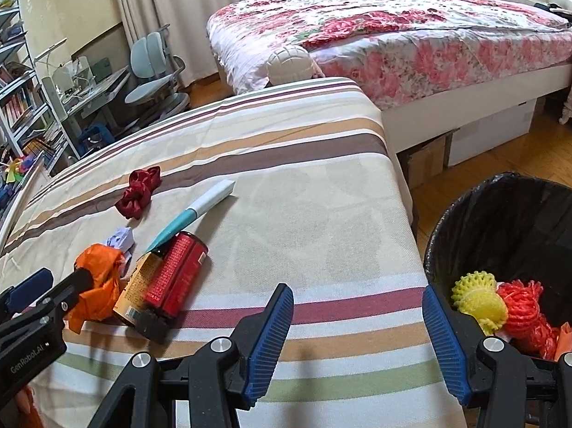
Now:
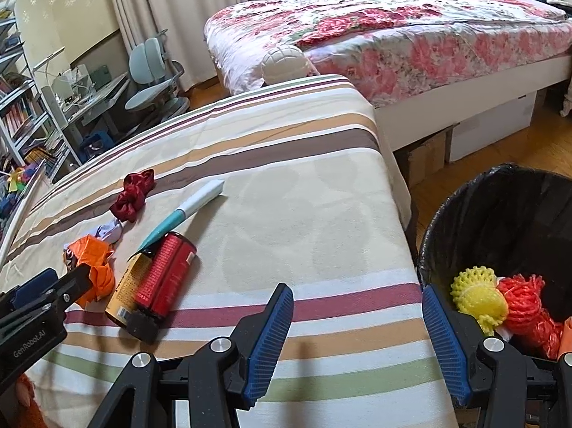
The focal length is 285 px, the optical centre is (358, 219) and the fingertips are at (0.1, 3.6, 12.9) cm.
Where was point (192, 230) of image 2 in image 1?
[203, 230]
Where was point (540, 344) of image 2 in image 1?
[537, 348]
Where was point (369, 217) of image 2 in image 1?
[380, 222]
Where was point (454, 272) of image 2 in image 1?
[456, 276]
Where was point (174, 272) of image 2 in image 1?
[186, 272]
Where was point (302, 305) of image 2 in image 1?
[315, 307]
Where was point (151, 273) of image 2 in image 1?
[162, 272]
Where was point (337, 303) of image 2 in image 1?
[350, 306]
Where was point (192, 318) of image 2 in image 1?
[203, 318]
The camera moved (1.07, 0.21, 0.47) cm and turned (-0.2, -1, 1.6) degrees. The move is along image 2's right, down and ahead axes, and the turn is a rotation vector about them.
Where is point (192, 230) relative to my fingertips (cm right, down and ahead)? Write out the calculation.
Same point in image 1: (203, 230)
Lens distortion: too large to triangulate
Depth ≈ 18.5 cm
Right of the camera ≈ -12.3 cm
Down from the camera ≈ 0.8 cm
From the fingertips = (right, down, depth) − fingertips = (-12.3, 0.8, 18.5) − (0.1, 3.6, 12.9) = (-12.4, -2.8, 5.6) cm
Would the fingertips close on that exact spot? no
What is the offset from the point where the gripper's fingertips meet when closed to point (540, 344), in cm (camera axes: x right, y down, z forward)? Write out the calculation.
Same point in image 1: (537, 348)
Lens distortion: too large to triangulate
Depth ≈ 25.5 cm
Right of the camera ≈ 20.8 cm
Down from the camera ≈ 14.4 cm
From the fingertips = (right, down, depth) − fingertips = (20.8, 14.4, 25.5) − (0.1, 3.6, 12.9) = (20.7, 10.8, 12.6) cm
Would the fingertips close on that exact spot? no
